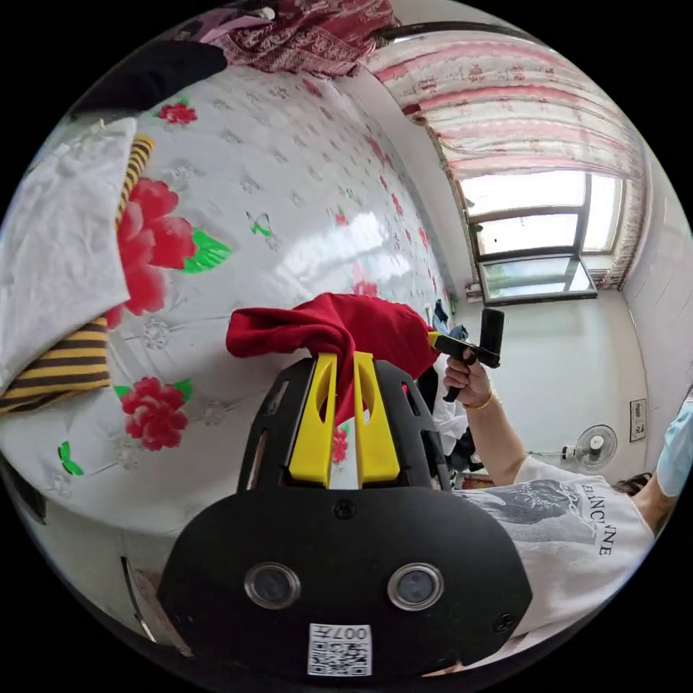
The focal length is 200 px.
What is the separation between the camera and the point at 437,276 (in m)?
1.440

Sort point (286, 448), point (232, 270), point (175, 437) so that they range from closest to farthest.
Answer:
point (286, 448), point (175, 437), point (232, 270)

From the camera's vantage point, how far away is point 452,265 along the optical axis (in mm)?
1691

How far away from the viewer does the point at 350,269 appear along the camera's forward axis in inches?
17.14

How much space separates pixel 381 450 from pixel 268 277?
268 mm

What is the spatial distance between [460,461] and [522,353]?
4.887 feet

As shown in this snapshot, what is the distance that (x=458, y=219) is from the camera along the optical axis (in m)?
1.269

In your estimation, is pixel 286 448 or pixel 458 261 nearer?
pixel 286 448

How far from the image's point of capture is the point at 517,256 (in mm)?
1537

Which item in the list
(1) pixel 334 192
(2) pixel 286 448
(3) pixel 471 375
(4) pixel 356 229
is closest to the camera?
(2) pixel 286 448

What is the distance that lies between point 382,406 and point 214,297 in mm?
217

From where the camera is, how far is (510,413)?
1480mm

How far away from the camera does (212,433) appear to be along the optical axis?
18.2 cm

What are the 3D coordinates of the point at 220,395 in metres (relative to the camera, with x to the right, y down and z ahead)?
(-0.143, 0.049, 0.198)

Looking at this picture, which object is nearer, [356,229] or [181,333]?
[181,333]

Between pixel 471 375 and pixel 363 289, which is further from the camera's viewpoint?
pixel 363 289

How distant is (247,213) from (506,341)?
2.280 meters

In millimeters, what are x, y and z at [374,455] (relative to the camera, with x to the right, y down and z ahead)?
(9, 37, 66)

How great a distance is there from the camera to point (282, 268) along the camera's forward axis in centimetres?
28.0

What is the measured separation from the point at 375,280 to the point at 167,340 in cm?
49.9

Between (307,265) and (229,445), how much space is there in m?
0.294

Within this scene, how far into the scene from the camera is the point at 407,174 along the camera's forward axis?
40.58 inches

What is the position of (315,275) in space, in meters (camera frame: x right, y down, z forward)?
(-0.057, -0.135, 0.341)
